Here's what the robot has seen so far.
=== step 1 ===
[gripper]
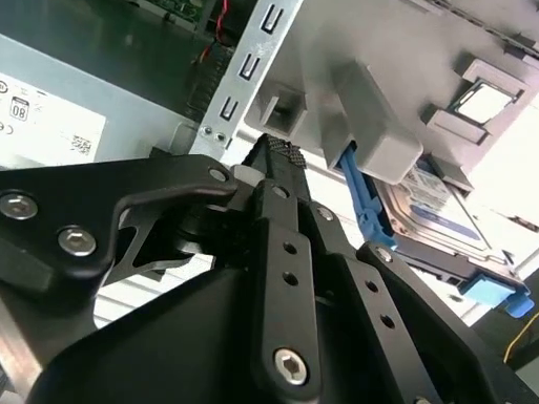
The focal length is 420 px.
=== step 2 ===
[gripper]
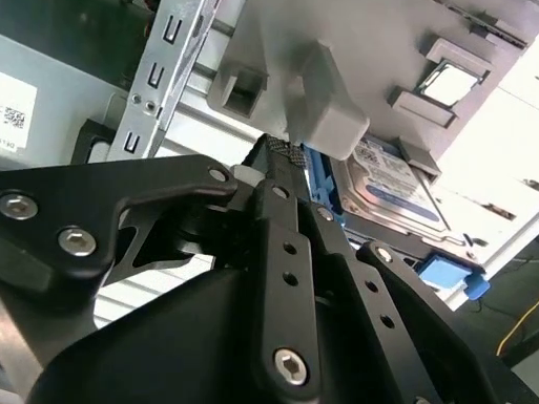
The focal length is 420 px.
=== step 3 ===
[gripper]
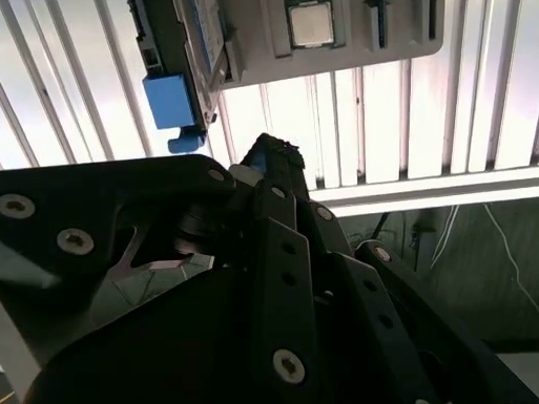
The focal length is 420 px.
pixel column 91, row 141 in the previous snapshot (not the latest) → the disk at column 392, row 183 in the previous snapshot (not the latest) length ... 8.1 inches
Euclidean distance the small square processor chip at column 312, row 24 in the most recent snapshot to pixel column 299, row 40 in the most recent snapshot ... 0.6 inches
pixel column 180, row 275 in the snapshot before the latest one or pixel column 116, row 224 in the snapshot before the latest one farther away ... pixel column 180, row 275 in the snapshot before the latest one
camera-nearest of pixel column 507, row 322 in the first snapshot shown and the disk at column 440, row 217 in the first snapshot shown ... the disk at column 440, row 217 in the first snapshot shown
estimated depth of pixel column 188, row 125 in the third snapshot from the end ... 8.3 inches
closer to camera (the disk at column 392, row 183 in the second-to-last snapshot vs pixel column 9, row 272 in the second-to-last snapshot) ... pixel column 9, row 272 in the second-to-last snapshot
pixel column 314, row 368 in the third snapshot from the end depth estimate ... 2.6 inches
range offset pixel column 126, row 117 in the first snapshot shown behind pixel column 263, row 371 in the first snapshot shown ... 5.8 inches
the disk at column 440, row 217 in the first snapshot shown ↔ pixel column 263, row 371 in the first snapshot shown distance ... 10.4 inches
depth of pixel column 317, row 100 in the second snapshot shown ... 9.3 inches
